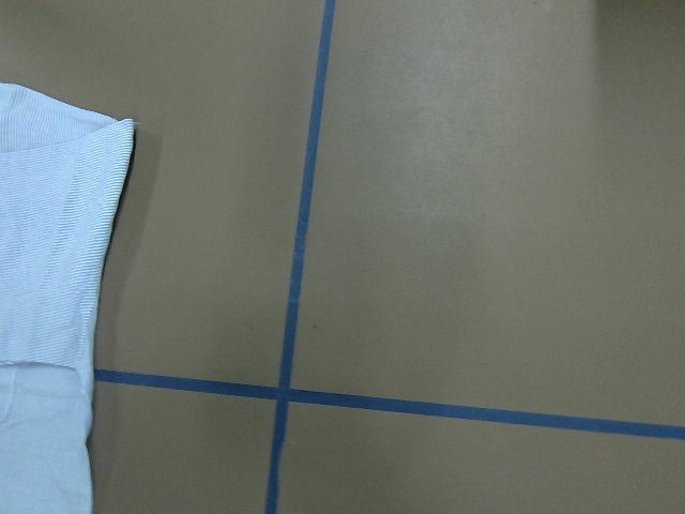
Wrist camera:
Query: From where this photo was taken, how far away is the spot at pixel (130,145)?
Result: 0.448 m.
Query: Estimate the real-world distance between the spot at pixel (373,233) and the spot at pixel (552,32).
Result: 0.253 m.
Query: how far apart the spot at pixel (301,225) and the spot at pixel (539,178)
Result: 0.212 m.
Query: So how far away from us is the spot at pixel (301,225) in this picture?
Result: 0.437 m.
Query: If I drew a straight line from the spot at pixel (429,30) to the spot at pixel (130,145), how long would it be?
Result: 0.297 m.
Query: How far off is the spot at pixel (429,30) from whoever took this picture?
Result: 0.466 m.
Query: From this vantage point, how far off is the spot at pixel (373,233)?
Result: 0.431 m.
